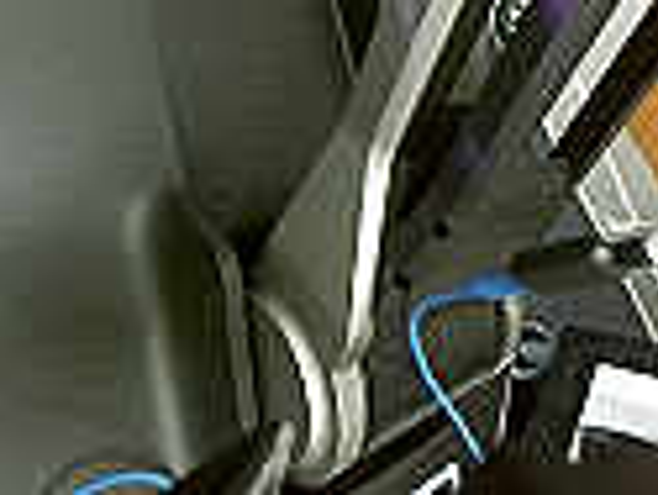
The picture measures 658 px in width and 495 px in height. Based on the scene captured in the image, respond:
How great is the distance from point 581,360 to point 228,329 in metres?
0.904

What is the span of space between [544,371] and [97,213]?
1.010 meters

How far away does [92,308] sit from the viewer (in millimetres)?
244

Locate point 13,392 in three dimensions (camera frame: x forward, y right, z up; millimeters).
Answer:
(222, -147, -68)

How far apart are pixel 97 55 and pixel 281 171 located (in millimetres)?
139

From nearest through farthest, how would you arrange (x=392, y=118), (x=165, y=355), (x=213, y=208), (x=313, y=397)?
1. (x=392, y=118)
2. (x=313, y=397)
3. (x=165, y=355)
4. (x=213, y=208)

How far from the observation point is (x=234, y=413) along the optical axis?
0.256 metres

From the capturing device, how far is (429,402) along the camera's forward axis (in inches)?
10.84

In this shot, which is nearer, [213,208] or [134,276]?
[134,276]

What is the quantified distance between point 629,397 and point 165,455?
2.902 ft

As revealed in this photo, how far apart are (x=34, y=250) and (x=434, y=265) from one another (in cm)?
18.9

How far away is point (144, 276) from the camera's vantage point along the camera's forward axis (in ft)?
0.849

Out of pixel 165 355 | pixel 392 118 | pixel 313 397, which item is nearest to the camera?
pixel 392 118

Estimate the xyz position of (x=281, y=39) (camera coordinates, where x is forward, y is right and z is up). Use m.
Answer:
(0.372, -0.036, 0.162)

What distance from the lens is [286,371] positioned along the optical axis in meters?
0.238

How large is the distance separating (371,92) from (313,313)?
0.340 ft

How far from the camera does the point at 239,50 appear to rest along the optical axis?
1.141 ft

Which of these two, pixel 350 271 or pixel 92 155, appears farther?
pixel 92 155

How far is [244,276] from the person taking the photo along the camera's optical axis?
26.6 centimetres

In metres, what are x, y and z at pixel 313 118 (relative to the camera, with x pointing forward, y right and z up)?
(0.378, -0.012, 0.102)

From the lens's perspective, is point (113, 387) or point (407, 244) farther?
point (113, 387)

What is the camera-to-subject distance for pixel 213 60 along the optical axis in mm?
333

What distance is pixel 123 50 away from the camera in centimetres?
26.3
